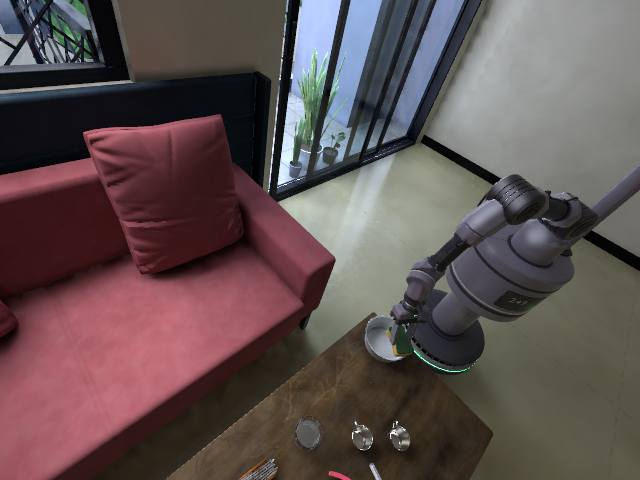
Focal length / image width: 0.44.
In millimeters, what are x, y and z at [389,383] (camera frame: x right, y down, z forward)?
(243, 501, 1035)

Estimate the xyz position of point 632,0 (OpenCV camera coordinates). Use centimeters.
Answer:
(216.4, -165.9, 205.1)

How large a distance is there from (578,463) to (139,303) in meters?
2.078

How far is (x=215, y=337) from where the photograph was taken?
1.067 meters

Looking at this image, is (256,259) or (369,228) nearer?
(256,259)

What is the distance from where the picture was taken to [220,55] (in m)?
1.278

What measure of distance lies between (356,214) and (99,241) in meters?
1.671

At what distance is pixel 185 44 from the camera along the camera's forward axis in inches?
45.60

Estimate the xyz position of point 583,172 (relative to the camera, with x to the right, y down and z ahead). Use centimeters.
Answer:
(231.5, -59.3, 260.2)

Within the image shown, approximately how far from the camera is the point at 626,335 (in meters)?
2.033

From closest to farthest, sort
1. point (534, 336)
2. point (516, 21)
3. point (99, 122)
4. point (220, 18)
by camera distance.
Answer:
point (99, 122) < point (220, 18) < point (534, 336) < point (516, 21)

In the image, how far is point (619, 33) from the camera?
7.052ft

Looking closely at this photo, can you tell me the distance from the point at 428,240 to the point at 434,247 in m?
0.075

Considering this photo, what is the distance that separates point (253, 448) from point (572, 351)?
80.03 inches

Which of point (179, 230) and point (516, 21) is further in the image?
point (516, 21)

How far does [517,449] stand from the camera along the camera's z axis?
1385 millimetres

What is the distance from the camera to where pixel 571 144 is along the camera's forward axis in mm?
2583

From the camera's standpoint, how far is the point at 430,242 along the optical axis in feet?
7.514

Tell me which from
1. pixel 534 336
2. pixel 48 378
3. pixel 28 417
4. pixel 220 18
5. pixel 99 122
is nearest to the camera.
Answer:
pixel 28 417

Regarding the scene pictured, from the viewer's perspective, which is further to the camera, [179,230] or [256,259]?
[256,259]

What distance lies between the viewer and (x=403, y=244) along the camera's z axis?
2.211m

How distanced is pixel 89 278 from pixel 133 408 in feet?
1.760

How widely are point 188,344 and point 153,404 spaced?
0.641 feet
